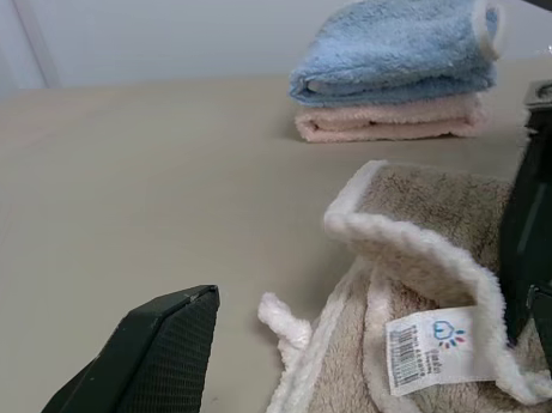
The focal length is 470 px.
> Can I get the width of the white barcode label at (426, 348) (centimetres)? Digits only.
2.7
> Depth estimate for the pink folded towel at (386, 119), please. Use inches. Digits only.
15.0
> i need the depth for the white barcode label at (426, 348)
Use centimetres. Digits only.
14.7
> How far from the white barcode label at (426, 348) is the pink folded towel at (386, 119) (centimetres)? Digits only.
27.6
